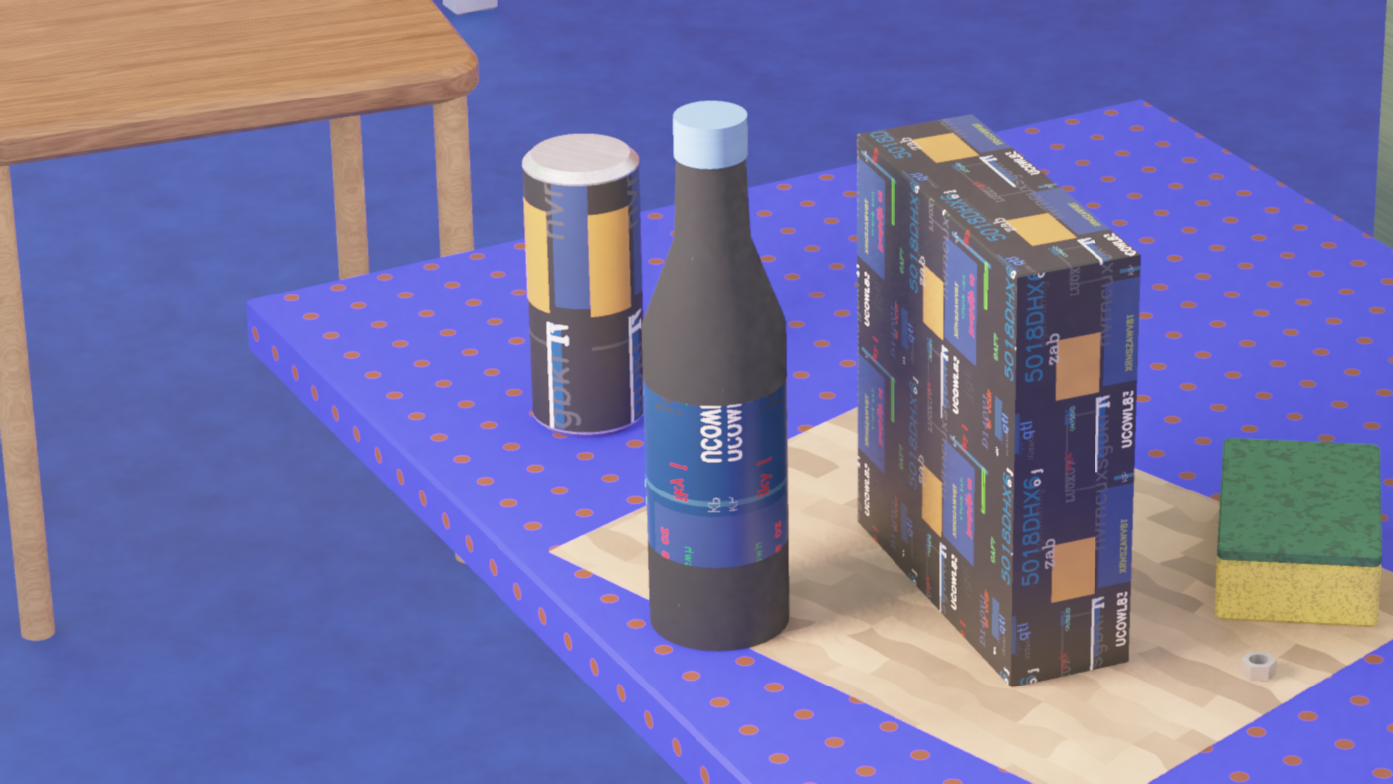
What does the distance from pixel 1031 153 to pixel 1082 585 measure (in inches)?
22.02

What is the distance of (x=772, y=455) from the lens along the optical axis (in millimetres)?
1736

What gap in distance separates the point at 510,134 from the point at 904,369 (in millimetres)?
2748

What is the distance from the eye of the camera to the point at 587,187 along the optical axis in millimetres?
1888

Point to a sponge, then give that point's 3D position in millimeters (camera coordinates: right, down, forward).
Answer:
(1299, 532), at (256, 60, 1776)

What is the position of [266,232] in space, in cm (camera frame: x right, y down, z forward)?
(-43.9, -16.3, 427.8)

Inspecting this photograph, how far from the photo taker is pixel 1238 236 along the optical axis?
7.023 feet

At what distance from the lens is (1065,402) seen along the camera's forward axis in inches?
66.26

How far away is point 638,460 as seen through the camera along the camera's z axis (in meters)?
1.927

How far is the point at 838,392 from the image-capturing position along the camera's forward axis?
198.6cm

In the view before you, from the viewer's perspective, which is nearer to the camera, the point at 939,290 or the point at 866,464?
the point at 939,290

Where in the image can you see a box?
(997,396)

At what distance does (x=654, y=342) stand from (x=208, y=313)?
243.1 centimetres

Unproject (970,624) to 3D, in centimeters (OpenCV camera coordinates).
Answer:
(11.5, 9.8, 176.0)

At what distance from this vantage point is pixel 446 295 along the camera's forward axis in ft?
6.867

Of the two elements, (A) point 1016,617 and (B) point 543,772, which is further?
(B) point 543,772

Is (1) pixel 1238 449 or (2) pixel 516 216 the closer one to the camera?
(1) pixel 1238 449

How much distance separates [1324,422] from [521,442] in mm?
373

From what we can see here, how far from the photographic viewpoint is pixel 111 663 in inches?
137.19
